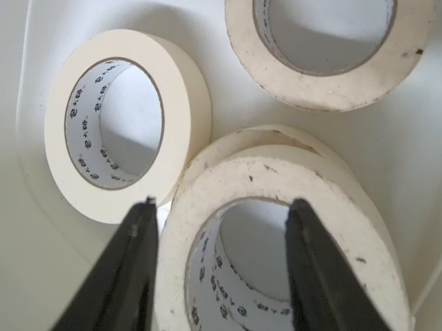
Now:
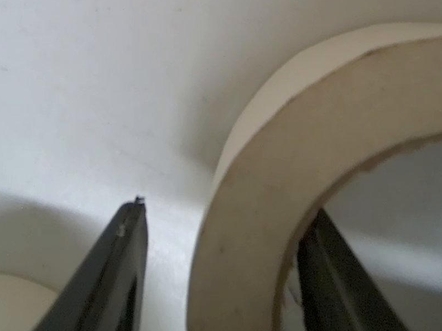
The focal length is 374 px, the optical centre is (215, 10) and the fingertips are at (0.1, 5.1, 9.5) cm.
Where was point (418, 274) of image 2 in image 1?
[327, 28]
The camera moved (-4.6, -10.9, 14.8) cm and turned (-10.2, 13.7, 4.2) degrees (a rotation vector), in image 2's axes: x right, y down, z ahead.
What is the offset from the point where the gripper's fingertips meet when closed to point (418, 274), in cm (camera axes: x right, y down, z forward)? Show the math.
Match in image 1: (327, 28)
Lens distortion: small
With the camera's turn undone = (327, 28) rotated by (10.2, -13.7, -4.2) degrees = (233, -43)
Parallax in y = -43 - 274 = -317 px
Pixels from centre = -43 - 10 = -53 px
Depth = (focal length * move down - pixels from centre * move ahead) / parallax = (374 * (-10.9) - (-53) * 14.8) / (-317) = (-4076.6 - (-784.4)) / (-317) = -3292.2 / (-317) = 10.4 cm
Right of the camera ~ 5.7 cm
Down from the camera ~ 6.9 cm
Offset = (right, down, depth) - fingertips = (5.7, 6.9, 10.4) - (0.1, 5.1, 9.5) = (5.6, 1.8, 0.9) cm
Between the fingers? no
